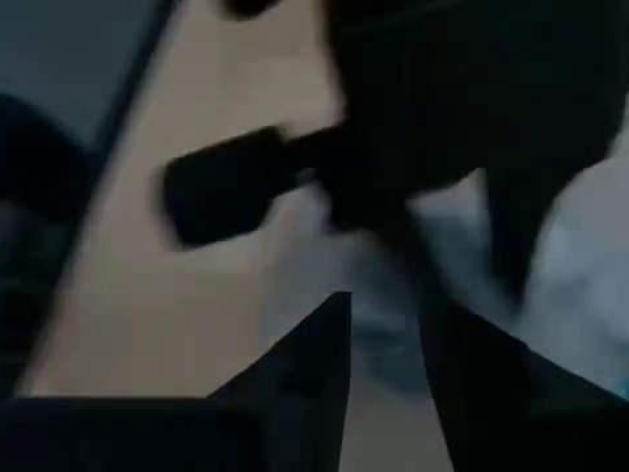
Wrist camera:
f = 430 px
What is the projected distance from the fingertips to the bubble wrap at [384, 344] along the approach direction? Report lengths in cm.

14.0 cm

